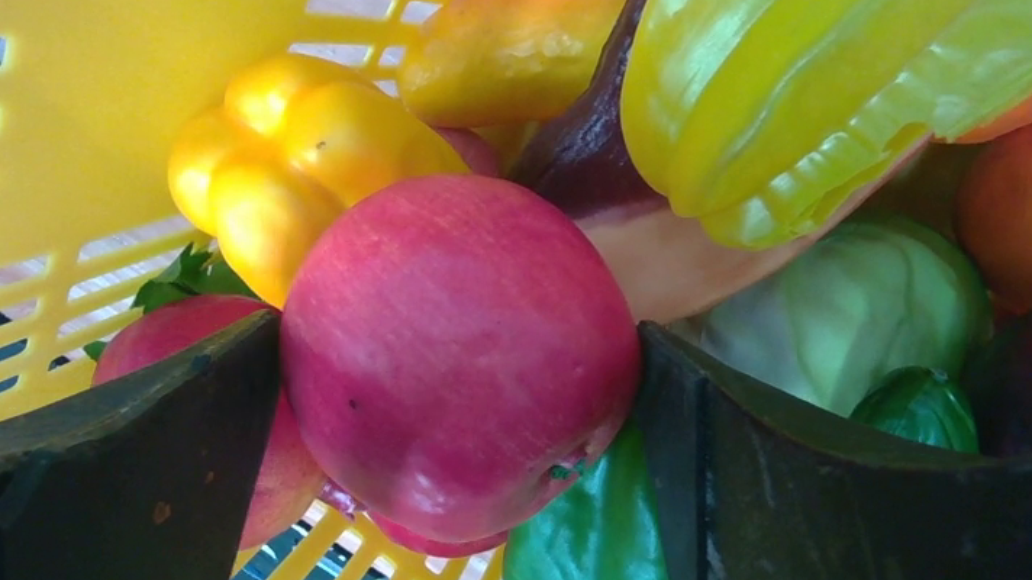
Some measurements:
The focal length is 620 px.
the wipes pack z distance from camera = Can't see any wipes pack.
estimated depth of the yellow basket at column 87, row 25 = 12 cm.
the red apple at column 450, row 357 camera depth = 11 cm.
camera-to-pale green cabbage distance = 17 cm.
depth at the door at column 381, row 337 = Not visible.
